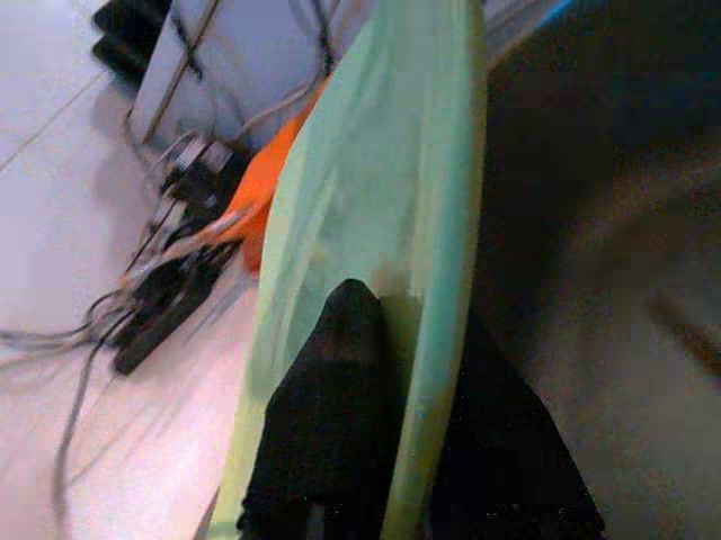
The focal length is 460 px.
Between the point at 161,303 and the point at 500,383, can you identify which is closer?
the point at 500,383

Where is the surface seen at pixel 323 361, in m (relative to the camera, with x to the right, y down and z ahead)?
(-0.006, 0.014, 0.066)

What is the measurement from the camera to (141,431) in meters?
0.445

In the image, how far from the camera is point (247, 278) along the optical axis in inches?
19.04

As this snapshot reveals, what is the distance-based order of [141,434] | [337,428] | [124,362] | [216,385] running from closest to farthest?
[337,428], [216,385], [141,434], [124,362]

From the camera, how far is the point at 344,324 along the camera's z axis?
0.073 metres

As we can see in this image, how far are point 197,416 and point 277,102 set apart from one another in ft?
1.421

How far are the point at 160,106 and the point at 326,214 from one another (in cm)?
72.0

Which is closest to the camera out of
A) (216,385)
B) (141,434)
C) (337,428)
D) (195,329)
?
(337,428)

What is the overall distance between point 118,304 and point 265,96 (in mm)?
443

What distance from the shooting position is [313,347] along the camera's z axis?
0.232 ft

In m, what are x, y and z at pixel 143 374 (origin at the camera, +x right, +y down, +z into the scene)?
(-0.291, 0.147, 0.593)

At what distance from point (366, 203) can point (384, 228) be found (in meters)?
0.021

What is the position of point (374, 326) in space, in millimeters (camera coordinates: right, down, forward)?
(2, 11, 75)

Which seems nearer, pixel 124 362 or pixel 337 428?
pixel 337 428

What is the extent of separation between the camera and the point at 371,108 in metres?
0.153

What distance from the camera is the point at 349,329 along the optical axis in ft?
0.236

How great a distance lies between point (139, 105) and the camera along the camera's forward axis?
2.554 ft

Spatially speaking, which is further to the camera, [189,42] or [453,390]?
[189,42]

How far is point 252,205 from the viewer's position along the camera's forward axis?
42.9 centimetres

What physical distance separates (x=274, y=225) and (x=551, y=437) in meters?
0.191

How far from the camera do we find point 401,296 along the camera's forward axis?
0.295ft

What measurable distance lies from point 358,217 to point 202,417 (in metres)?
0.280
